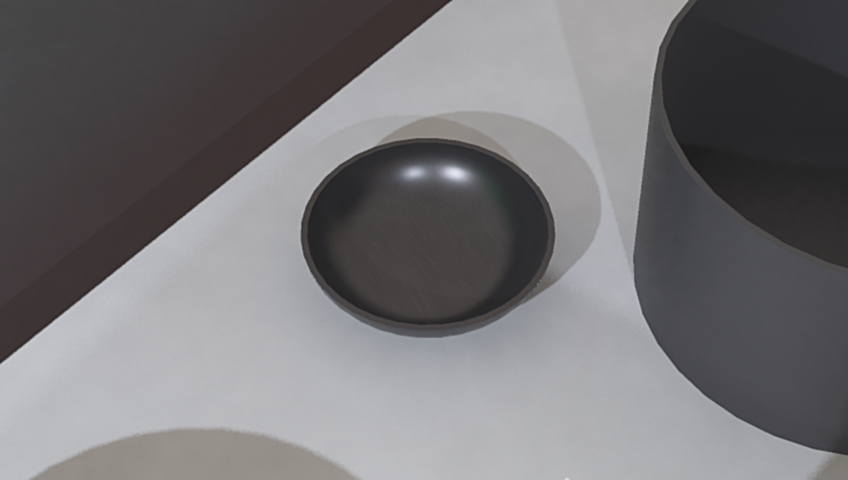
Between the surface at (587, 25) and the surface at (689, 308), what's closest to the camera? the surface at (689, 308)
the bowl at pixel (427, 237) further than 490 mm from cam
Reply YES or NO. YES
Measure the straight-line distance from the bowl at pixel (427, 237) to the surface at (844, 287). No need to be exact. 217 mm
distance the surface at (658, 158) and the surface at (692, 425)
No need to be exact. 118 mm
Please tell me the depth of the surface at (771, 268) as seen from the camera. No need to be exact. 586 mm
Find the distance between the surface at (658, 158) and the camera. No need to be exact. 630 mm
